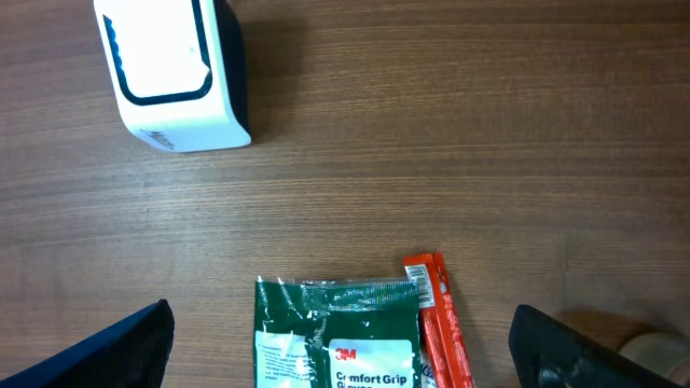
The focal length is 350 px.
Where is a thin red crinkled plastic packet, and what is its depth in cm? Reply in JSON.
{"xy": [425, 265], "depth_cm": 27.0}
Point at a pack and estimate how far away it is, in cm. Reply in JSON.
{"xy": [336, 328], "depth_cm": 26.0}
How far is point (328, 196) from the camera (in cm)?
29.6
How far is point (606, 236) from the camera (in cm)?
26.5
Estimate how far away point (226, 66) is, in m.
0.251
